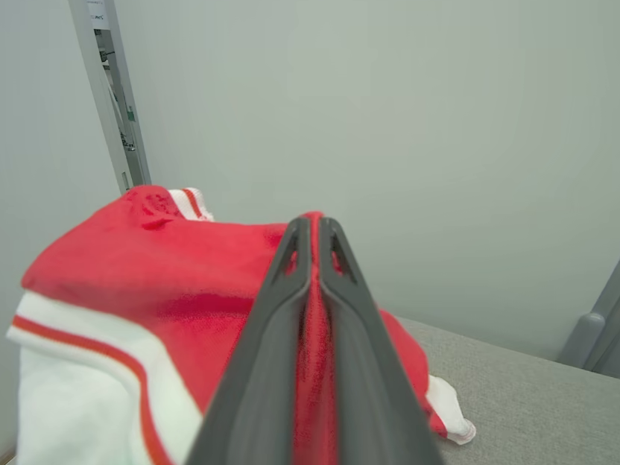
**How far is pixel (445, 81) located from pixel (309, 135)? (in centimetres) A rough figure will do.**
~25 centimetres

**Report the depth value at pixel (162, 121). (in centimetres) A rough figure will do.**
~78 centimetres

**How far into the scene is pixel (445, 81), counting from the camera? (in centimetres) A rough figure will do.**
~55 centimetres

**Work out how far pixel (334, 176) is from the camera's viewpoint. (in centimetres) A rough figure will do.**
~71 centimetres

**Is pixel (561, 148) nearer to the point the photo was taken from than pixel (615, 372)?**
yes

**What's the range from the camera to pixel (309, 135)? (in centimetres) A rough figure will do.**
~68 centimetres

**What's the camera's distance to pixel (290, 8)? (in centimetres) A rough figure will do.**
~57 centimetres

